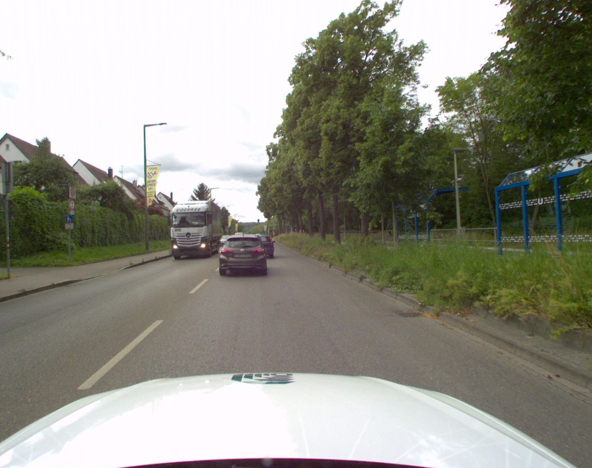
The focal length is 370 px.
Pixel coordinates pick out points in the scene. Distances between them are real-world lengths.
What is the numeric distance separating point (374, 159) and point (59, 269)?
14.6m

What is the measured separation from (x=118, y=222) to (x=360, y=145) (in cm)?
2213

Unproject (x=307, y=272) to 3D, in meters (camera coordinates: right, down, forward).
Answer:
(0.35, 1.47, 14.80)

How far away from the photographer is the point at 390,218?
15513 millimetres

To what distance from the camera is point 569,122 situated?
7109mm

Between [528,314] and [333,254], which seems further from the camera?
[333,254]

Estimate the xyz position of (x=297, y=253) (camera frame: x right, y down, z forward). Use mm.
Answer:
(-46, 1444, 28375)

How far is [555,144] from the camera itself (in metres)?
7.06

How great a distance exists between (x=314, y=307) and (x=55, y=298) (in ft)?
22.5

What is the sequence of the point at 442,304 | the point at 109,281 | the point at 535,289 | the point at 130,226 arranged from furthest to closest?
1. the point at 130,226
2. the point at 109,281
3. the point at 442,304
4. the point at 535,289

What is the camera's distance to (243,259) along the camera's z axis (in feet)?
42.8

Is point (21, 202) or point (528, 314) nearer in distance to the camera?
point (528, 314)

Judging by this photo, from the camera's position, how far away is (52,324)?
20.7ft

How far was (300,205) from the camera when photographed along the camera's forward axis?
4128cm

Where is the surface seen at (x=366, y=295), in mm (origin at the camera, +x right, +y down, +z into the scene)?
(1636, 1469, 9265)

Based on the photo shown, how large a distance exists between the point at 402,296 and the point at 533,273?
3.12m

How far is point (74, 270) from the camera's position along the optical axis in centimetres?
1629

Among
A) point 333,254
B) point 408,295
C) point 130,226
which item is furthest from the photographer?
point 130,226

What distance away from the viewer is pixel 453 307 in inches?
270

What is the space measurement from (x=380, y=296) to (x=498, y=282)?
3.25 m

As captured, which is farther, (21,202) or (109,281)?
(21,202)

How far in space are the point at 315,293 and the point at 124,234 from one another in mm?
25167

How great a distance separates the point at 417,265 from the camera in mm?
9055
